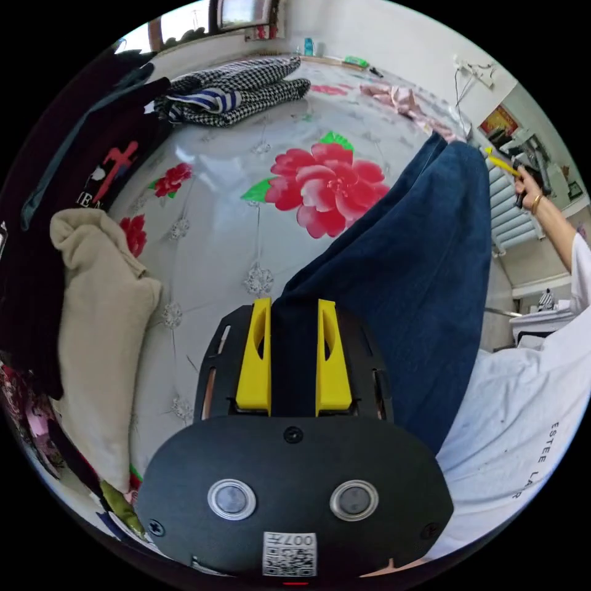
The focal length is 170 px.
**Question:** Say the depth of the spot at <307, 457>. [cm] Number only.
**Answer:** 4.0

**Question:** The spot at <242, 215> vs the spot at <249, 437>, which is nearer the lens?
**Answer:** spot at <249, 437>

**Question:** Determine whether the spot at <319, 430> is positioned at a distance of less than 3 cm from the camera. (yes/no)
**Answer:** no

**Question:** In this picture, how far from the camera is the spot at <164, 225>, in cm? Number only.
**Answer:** 18.7

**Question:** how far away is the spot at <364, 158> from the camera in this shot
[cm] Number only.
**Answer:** 21.6

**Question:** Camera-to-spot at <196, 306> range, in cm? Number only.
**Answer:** 17.4

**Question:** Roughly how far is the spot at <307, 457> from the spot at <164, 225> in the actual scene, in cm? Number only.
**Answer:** 28.5

